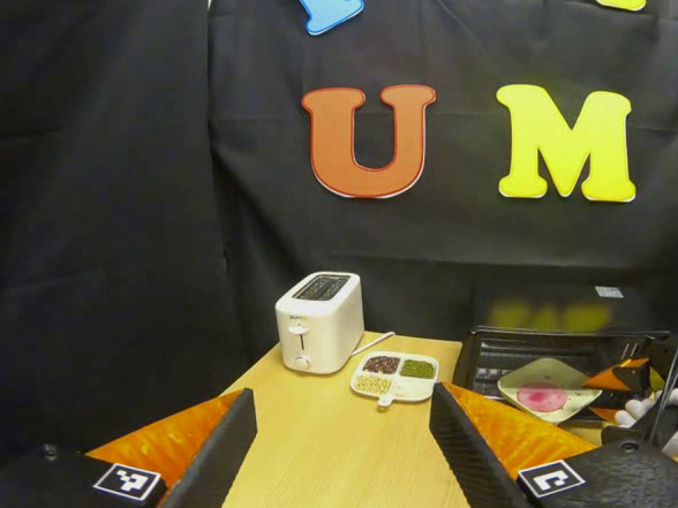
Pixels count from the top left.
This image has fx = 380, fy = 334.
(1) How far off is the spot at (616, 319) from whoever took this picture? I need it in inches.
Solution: 16.5in
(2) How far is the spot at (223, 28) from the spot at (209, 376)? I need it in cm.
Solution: 102.0cm
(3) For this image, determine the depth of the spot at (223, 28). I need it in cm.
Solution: 71.9cm
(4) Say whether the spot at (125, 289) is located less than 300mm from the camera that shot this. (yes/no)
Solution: No
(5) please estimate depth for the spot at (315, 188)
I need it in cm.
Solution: 83.4cm
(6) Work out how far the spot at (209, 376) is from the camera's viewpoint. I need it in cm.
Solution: 89.4cm
